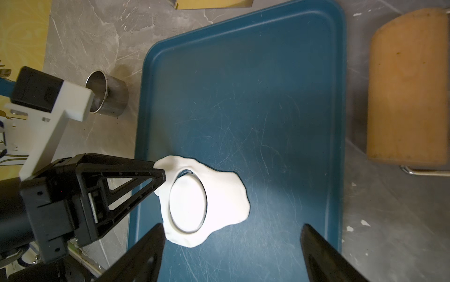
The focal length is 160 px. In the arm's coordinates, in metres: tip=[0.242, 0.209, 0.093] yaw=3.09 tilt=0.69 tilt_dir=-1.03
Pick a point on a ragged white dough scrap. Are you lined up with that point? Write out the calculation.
Ragged white dough scrap: pixel (227, 201)
Where the gripper would land if lowered vertically: (263, 200)
Gap right in the image ≈ -0.041 m
Gap up in the image ≈ -0.005 m
Image right, in the arm's axes = (cos(yaw), sin(yaw)) = (cos(3.09), sin(3.09)) = (-0.999, 0.052)
Image up, in the arm's axes = (-sin(yaw), cos(yaw)) = (-0.052, -0.999)
Move = gap right · image right + gap up · image up = -0.041 · (-0.999, 0.052) + (-0.005) · (-0.052, -0.999) = (0.041, 0.003) m
Goal = tip + move = (0.242, 0.209) + (0.041, 0.003) = (0.283, 0.212) m
Distance to move = √(0.041² + 0.003²) = 0.041 m
Lined up (within 0.02 m)? 0.041 ≥ 0.02, so no
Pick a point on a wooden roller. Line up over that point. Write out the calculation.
Wooden roller: pixel (408, 68)
Where the gripper would land if lowered vertically: (263, 200)
Gap right in the image ≈ 0.106 m
Gap up in the image ≈ 0.098 m
Image right, in the arm's axes = (cos(yaw), sin(yaw)) = (cos(3.09), sin(3.09)) = (-0.999, 0.052)
Image up, in the arm's axes = (-sin(yaw), cos(yaw)) = (-0.052, -0.999)
Move = gap right · image right + gap up · image up = 0.106 · (-0.999, 0.052) + 0.098 · (-0.052, -0.999) = (-0.111, -0.092) m
Goal = tip + move = (0.242, 0.209) + (-0.111, -0.092) = (0.131, 0.117) m
Distance to move = √((-0.111)² + (-0.092)²) = 0.144 m
Lined up before the move (within 0.02 m)? 0.144 ≥ 0.02, so no
